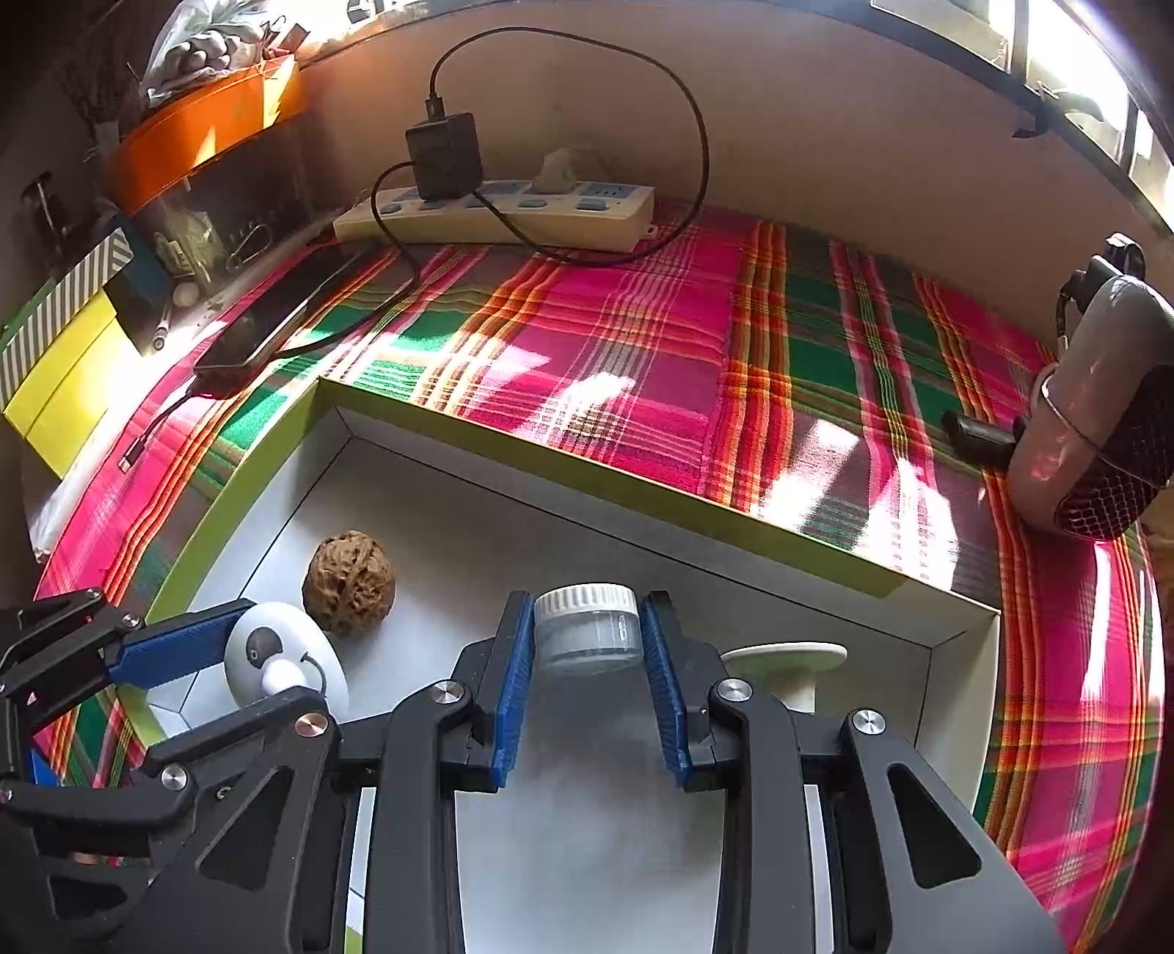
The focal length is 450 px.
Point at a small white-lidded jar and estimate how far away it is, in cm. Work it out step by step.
Pixel: (585, 624)
Opposite edges: (581, 584), (593, 674)
Size in the image = √((593 − 581)² + (674 − 584)²) = 91 px
Physical size ≈ 2.2 cm
Distance from the camera = focal length × physical size ÷ size in the image = 450 × 2.2 ÷ 91 = 10.9 cm
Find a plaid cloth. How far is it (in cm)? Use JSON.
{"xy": [764, 369], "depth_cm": 19.2}
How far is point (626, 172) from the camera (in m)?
0.305
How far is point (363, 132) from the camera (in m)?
0.314
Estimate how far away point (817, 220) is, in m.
0.281
